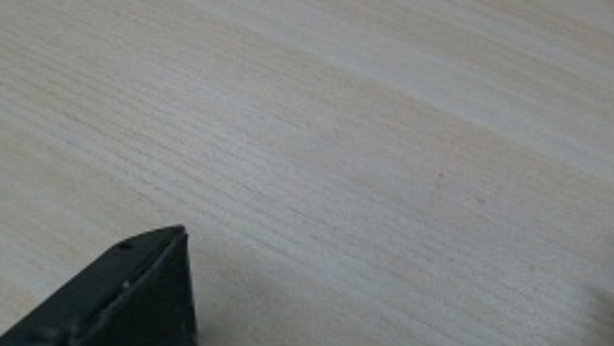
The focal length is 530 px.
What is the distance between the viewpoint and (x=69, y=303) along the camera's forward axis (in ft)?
0.22

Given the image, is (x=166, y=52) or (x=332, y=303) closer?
(x=332, y=303)

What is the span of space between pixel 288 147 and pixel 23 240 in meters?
0.06

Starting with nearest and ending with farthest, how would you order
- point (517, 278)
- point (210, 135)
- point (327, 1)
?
point (517, 278), point (210, 135), point (327, 1)

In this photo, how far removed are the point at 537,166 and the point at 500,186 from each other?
11 mm

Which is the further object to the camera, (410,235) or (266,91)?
(266,91)

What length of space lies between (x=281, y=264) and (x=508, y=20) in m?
0.09

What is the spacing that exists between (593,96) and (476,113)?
1.19 inches

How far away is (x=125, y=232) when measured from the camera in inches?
4.53

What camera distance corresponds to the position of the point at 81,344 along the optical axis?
0.197 ft

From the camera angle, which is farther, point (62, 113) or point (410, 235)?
point (62, 113)

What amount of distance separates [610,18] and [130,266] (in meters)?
0.14

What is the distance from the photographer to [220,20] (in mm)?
148

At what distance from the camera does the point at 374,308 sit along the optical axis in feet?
0.33

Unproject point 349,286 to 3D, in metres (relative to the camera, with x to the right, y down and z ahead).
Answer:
(0.009, 0.023, 0.104)

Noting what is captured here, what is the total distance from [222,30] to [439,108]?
0.200ft

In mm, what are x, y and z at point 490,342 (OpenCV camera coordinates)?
(35, 32, 96)

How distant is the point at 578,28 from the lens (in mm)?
137

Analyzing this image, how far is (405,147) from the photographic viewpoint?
0.396 feet

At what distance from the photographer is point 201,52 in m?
0.14

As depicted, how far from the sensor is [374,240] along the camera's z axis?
10.9 cm

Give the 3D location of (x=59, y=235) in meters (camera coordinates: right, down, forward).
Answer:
(-0.051, 0.013, 0.116)

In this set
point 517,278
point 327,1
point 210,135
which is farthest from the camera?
point 327,1
